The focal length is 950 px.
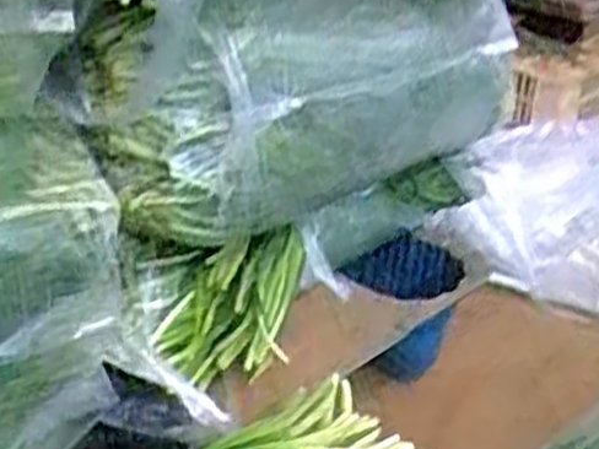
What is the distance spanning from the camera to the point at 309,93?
0.872m

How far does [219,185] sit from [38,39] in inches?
8.23

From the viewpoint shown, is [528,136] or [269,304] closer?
[269,304]

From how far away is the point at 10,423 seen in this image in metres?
0.760

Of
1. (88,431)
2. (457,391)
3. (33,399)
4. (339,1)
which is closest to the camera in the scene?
(33,399)

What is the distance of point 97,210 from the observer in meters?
0.670

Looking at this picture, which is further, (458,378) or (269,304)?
(458,378)

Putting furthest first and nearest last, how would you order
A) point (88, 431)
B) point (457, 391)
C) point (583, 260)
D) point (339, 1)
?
point (583, 260) → point (457, 391) → point (339, 1) → point (88, 431)

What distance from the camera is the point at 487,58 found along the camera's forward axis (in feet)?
3.466

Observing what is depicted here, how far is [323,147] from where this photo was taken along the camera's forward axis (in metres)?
0.885

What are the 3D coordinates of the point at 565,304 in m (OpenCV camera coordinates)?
(0.339, 0.103, 1.214)

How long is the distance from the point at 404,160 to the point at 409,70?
10.6 cm

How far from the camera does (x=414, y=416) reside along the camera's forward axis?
3.397ft

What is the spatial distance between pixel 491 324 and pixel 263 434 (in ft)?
1.686

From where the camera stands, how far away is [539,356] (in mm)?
1184

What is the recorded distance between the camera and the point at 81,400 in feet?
2.611

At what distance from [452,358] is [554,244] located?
0.745ft

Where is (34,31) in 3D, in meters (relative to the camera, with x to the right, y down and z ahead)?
(-0.176, -0.129, 0.641)

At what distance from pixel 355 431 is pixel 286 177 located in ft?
0.757

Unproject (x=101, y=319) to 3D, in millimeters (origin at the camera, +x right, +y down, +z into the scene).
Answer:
(-147, 71, 706)

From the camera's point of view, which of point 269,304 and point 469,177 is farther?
point 469,177

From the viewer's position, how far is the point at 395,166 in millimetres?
1037

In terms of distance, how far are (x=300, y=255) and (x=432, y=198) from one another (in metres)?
0.254
